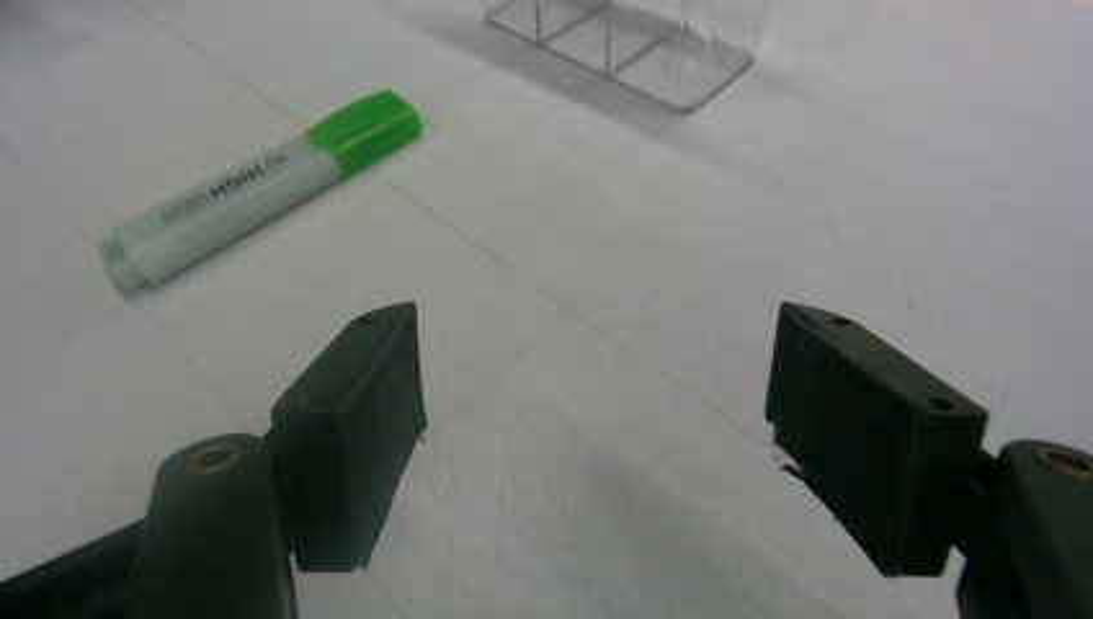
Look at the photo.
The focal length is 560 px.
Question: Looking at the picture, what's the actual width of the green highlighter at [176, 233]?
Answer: 2.3 cm.

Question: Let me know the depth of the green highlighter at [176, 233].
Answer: 18.8 cm.

